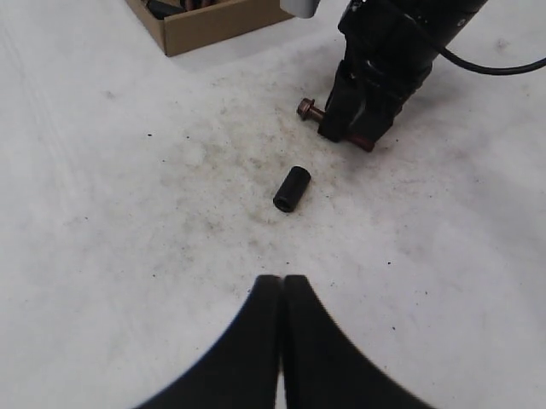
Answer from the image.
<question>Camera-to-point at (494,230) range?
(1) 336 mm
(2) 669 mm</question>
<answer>(1)</answer>
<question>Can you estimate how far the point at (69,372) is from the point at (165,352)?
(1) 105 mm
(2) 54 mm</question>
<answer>(2)</answer>
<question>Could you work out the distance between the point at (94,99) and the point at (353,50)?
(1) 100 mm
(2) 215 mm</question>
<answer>(2)</answer>
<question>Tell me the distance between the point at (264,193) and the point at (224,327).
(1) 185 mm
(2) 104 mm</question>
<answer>(2)</answer>
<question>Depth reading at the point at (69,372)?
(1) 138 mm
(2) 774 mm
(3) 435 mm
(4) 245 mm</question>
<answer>(4)</answer>
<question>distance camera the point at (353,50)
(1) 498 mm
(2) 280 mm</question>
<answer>(2)</answer>
